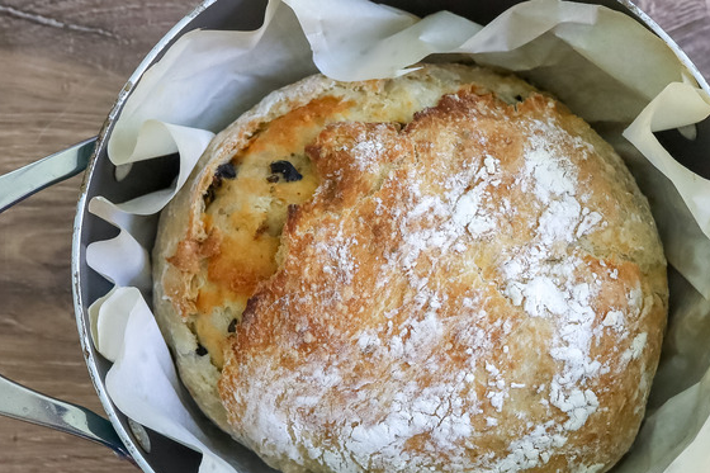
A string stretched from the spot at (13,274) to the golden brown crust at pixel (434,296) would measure 22.2 centimeters.
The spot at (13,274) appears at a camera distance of 55.4 centimeters.
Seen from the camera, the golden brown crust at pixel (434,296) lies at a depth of 45.5 centimeters.
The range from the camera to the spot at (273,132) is 47.5 centimeters.
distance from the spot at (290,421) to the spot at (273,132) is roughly 11.7 centimeters
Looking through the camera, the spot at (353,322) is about 45.5 centimeters away.
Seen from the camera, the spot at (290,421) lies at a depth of 46.6 centimeters.
